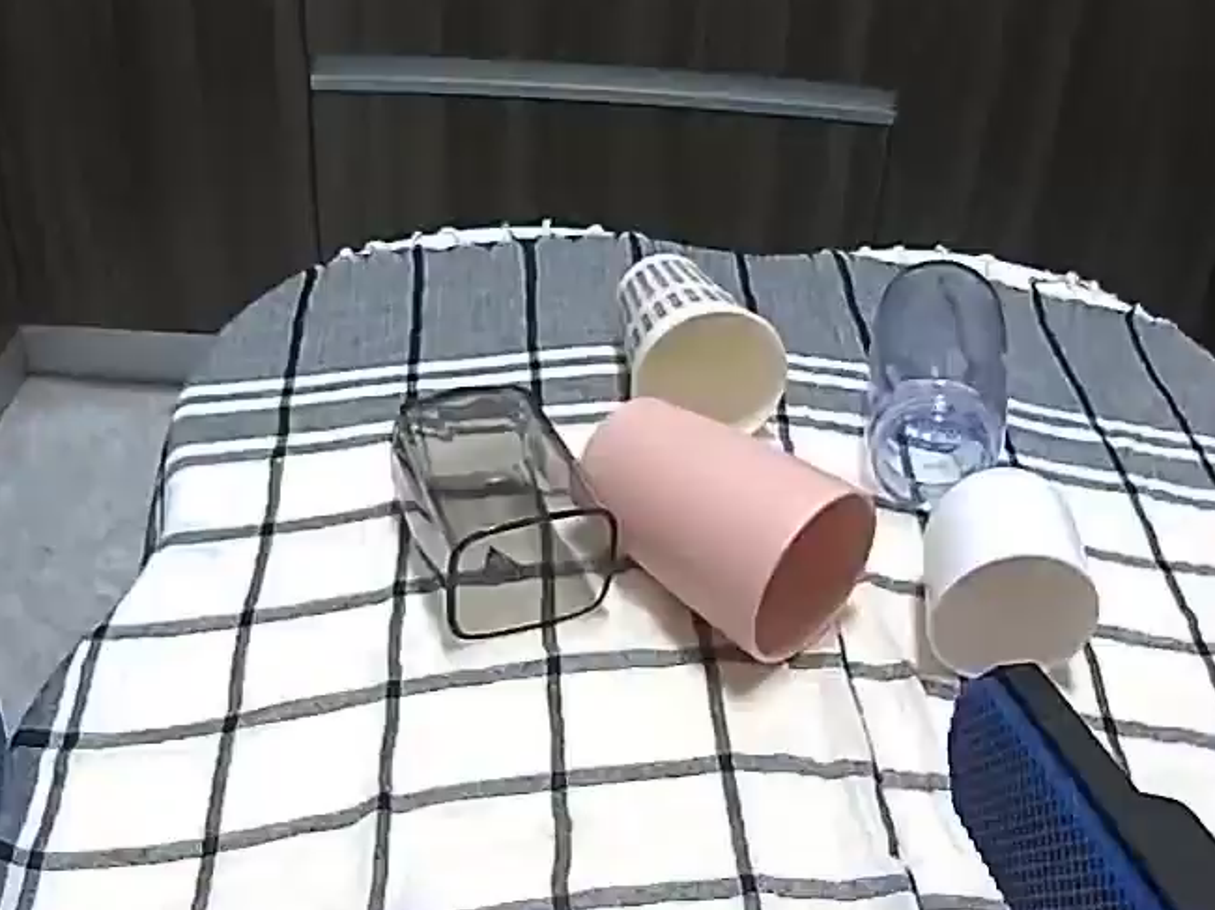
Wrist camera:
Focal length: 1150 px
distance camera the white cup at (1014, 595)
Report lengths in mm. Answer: About 386 mm
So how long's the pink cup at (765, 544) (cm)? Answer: About 12 cm
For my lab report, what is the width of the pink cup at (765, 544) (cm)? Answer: About 7 cm
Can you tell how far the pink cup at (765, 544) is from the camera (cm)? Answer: About 39 cm
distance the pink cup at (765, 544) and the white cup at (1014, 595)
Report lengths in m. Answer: About 0.10 m
